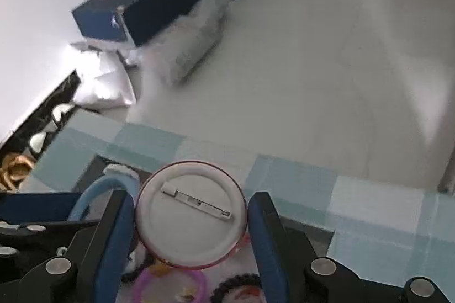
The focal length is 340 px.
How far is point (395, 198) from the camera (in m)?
0.223
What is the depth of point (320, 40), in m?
1.026
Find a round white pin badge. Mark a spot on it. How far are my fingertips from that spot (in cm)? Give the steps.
Where the fingertips would meet: at (195, 205), depth ≈ 12.9 cm
Round white pin badge: at (189, 215), depth ≈ 12.1 cm
Ahead = object depth − fingertip depth = 12.1 − 12.9 = -0.8 cm
Right of the fingertips ≈ -0.2 cm
Down from the fingertips ≈ 0.1 cm
Total distance = √(ahead² + right² + down²) = √((-0.8)² + (-0.2)² + 0.1²) = 0.8 cm
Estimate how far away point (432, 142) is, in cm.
67.9
